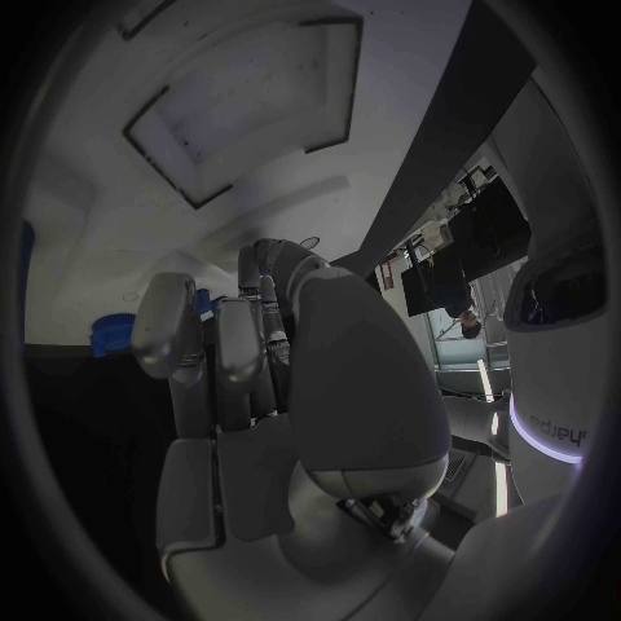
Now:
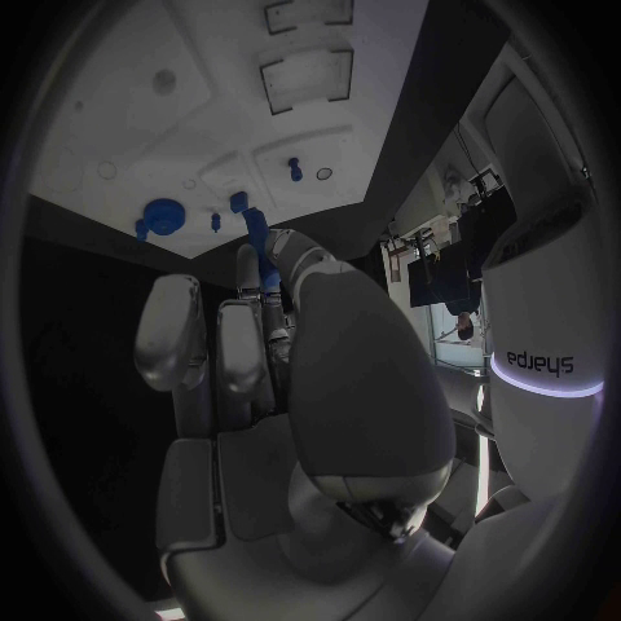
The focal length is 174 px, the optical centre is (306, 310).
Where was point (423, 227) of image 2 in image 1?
[414, 234]
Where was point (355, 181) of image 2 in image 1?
[349, 236]
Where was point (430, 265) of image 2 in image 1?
[424, 272]
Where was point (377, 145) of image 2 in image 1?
[380, 192]
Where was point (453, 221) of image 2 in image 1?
[443, 223]
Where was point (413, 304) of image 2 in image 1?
[410, 314]
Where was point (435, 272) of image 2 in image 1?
[430, 279]
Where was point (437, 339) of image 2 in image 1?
[437, 339]
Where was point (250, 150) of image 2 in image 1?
[194, 247]
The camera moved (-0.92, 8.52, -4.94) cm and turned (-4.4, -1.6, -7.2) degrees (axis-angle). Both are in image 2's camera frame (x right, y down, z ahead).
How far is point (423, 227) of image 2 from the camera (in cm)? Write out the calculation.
Match in image 1: (414, 234)
Lens distortion: too large to triangulate
Estimated depth: about 112.3 cm
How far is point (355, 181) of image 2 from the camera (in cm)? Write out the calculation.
Match in image 1: (349, 236)
Lens distortion: too large to triangulate
Estimated depth: about 24.5 cm
